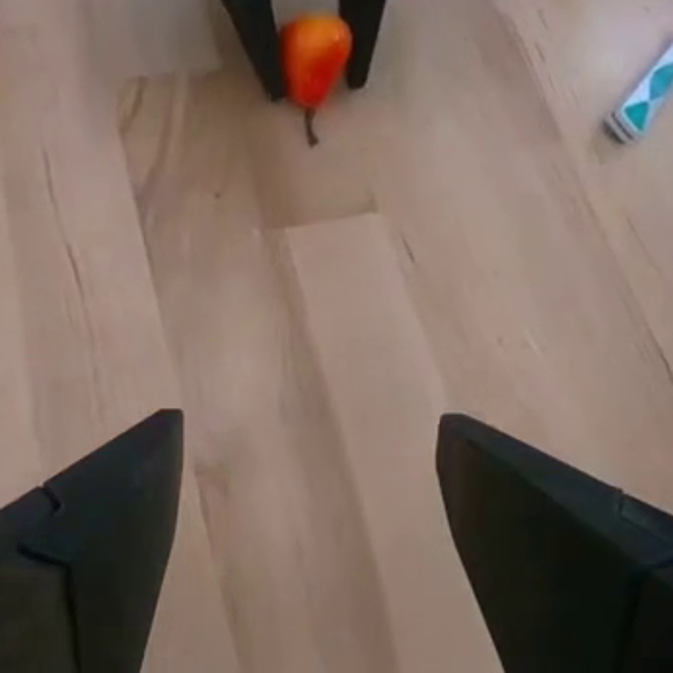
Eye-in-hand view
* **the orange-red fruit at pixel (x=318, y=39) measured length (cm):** 3.4
